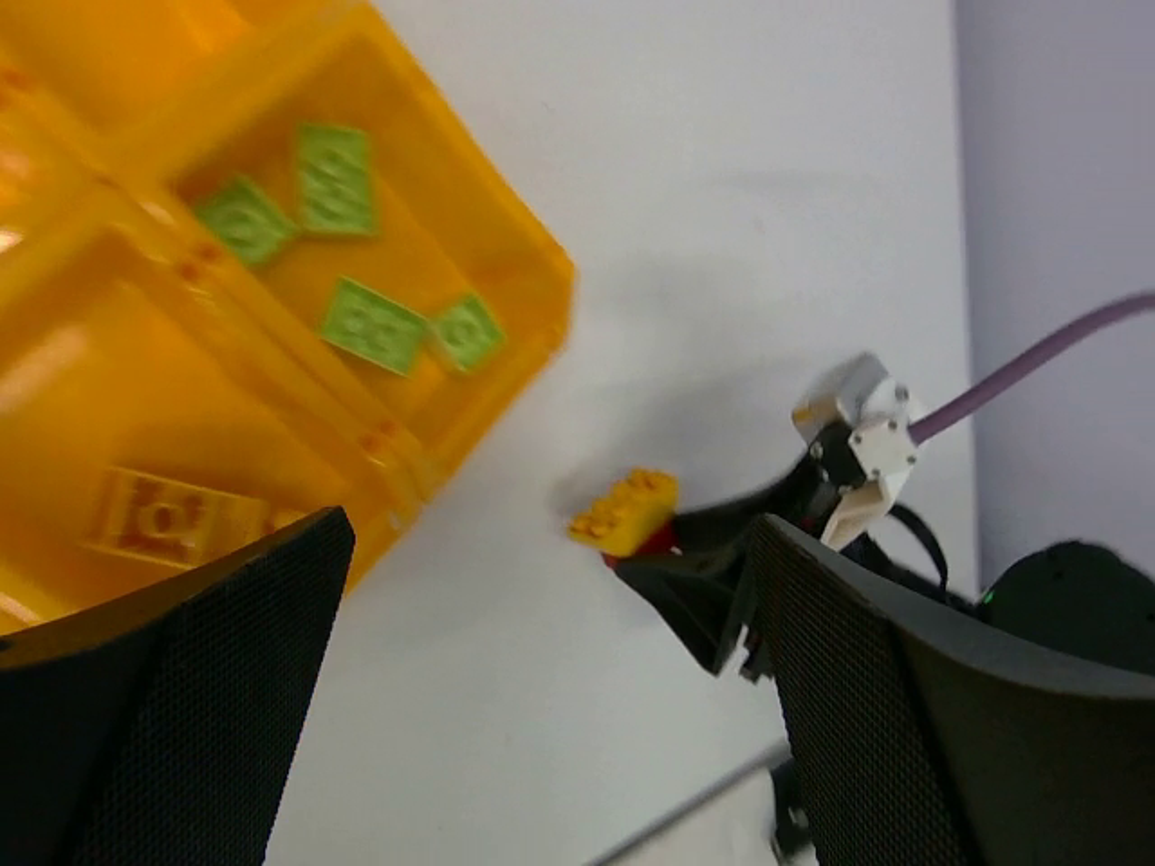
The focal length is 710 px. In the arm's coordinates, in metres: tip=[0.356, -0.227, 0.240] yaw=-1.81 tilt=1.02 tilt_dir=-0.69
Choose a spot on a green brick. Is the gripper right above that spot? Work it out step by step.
Green brick: pixel (334, 163)
Going straight down, the gripper lands at: (288, 470)
Gap right in the image ~ 0.013 m
Gap up in the image ~ 0.141 m
Image right, in the arm's axes = (cos(yaw), sin(yaw)) = (cos(-1.81), sin(-1.81)) = (-0.237, -0.972)
Image up, in the arm's axes = (-sin(yaw), cos(yaw)) = (0.972, -0.237)
Move = gap right * image right + gap up * image up = 0.013 * (-0.237, -0.972) + 0.141 * (0.972, -0.237) = (0.134, -0.046) m
Goal = tip + move = (0.356, -0.227) + (0.134, -0.046) = (0.490, -0.273) m
Distance to move = sqrt(0.134**2 + (-0.046)**2) = 0.142 m
Lined up (within 0.02 m)? 0.142 >= 0.02, so no
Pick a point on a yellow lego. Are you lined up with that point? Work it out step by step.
Yellow lego: pixel (639, 506)
Going straight down, the gripper lands at: (288, 470)
Gap right in the image ~ 0.161 m
Gap up in the image ~ -0.018 m
Image right, in the arm's axes = (cos(yaw), sin(yaw)) = (cos(-1.81), sin(-1.81)) = (-0.237, -0.972)
Image up, in the arm's axes = (-sin(yaw), cos(yaw)) = (0.972, -0.237)
Move = gap right * image right + gap up * image up = 0.161 * (-0.237, -0.972) + (-0.018) * (0.972, -0.237) = (-0.056, -0.152) m
Goal = tip + move = (0.356, -0.227) + (-0.056, -0.152) = (0.300, -0.379) m
Distance to move = sqrt((-0.056)**2 + (-0.152)**2) = 0.162 m
Lined up (within 0.02 m)? 0.162 >= 0.02, so no
